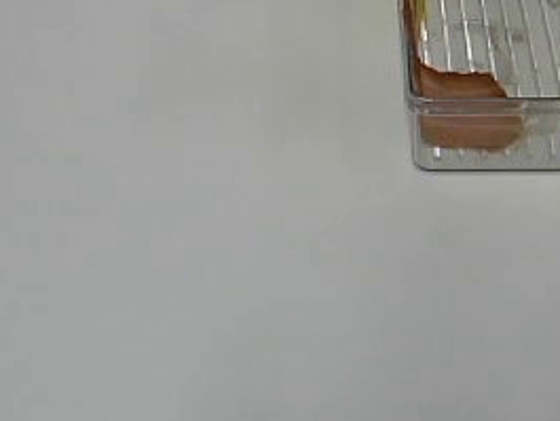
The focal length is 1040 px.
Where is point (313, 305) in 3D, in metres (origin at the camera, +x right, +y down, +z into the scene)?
(0.014, 0.039, 0.426)

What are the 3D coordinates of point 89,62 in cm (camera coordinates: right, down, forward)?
(-9.2, -7.2, 52.3)

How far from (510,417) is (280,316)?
10.0cm

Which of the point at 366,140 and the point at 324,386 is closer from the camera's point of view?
the point at 324,386

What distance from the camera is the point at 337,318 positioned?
0.42 metres

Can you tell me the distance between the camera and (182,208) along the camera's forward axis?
461 mm

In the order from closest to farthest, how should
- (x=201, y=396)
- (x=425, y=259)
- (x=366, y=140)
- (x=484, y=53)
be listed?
(x=201, y=396), (x=425, y=259), (x=366, y=140), (x=484, y=53)

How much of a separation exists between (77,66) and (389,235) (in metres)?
0.18

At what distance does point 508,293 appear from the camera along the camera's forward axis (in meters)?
0.43

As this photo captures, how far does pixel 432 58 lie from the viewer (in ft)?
1.72

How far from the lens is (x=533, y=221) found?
453 mm

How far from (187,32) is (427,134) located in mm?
144

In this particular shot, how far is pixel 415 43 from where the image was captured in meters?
0.49

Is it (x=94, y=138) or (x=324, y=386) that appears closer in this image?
(x=324, y=386)

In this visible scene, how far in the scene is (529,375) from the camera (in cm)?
40.2

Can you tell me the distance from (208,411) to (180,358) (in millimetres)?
26

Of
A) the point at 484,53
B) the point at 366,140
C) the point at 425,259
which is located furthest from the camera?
the point at 484,53

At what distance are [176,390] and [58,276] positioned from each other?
75mm

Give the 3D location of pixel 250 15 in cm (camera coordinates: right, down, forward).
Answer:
(-1.5, -10.1, 54.4)

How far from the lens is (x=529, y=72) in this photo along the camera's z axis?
516 millimetres

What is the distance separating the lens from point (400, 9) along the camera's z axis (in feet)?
1.65

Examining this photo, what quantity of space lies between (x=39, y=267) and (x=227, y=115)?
0.12 metres
